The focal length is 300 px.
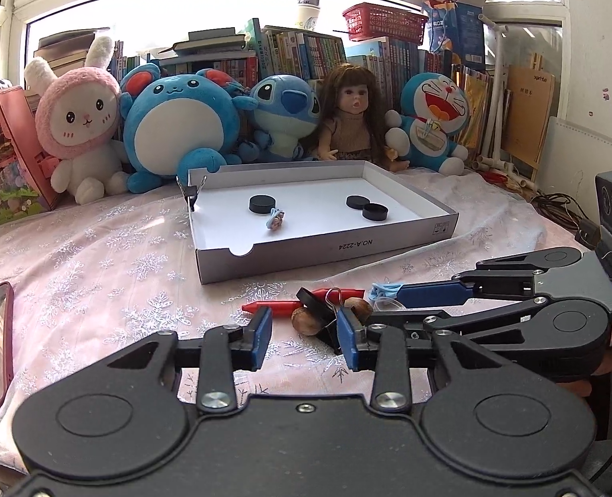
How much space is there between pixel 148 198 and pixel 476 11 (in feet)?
3.153

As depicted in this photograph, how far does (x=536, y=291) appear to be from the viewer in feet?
0.425

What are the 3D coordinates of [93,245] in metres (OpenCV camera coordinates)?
(-0.242, -0.002, 0.280)

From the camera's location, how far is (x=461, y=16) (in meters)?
0.563

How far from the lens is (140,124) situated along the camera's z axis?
39.0 cm

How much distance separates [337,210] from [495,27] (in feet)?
2.668

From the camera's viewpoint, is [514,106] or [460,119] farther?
[514,106]

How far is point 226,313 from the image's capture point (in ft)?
0.717

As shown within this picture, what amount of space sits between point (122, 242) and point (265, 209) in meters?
0.179

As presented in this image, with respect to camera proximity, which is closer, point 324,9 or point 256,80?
point 256,80

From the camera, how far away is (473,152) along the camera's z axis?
0.735 meters

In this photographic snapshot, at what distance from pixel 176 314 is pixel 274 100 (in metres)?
0.409

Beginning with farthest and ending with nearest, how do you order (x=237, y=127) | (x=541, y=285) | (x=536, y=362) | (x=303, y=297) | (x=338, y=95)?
(x=338, y=95) → (x=237, y=127) → (x=303, y=297) → (x=541, y=285) → (x=536, y=362)

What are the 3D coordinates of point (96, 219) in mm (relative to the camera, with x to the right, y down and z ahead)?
(-293, -40, 344)

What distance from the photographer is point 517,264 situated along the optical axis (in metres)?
0.177

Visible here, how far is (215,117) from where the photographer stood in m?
0.431

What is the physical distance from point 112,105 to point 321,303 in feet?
1.532

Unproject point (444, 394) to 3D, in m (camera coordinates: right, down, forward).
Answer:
(0.032, 0.034, 0.058)

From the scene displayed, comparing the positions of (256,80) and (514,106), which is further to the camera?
(514,106)

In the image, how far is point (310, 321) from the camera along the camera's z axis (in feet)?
0.644

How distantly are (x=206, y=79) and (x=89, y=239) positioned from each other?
0.326 metres

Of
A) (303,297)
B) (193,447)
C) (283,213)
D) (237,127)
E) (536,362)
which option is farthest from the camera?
(237,127)

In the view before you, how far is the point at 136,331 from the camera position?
0.191 meters
